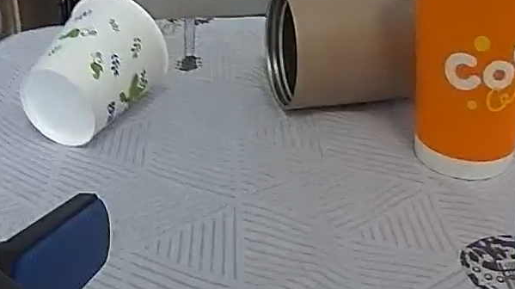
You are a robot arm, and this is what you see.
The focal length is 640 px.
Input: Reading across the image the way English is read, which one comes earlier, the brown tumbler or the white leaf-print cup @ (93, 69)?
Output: the white leaf-print cup
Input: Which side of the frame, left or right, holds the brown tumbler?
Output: right
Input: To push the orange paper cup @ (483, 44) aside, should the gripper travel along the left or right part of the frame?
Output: right
